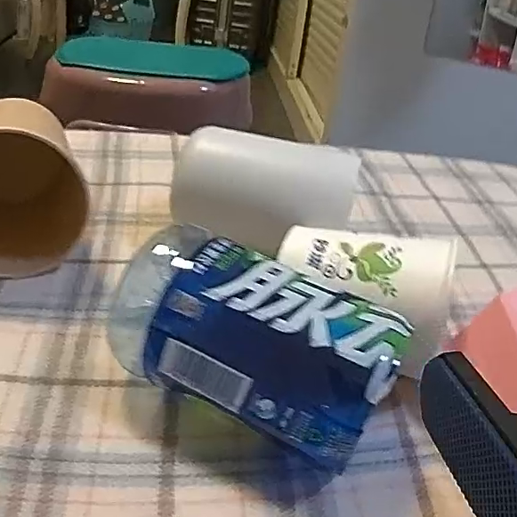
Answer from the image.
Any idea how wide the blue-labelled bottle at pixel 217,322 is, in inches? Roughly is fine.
2 in
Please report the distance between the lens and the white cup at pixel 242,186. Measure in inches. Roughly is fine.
12 in
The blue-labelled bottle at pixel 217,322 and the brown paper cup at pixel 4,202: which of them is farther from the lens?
The brown paper cup
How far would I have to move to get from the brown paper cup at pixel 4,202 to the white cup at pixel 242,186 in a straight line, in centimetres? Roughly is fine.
15 cm
